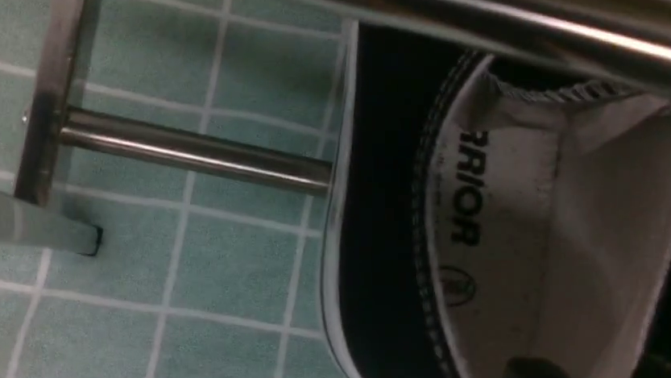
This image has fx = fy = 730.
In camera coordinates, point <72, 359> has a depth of 265 millimetres.
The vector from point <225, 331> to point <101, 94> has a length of 103 millimetres.
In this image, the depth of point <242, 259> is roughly 283 millimetres.
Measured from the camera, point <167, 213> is 280 millimetres away.
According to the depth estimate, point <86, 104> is 279 millimetres from the camera.
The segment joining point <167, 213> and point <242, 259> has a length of 34 millimetres.
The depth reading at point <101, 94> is 280 millimetres.
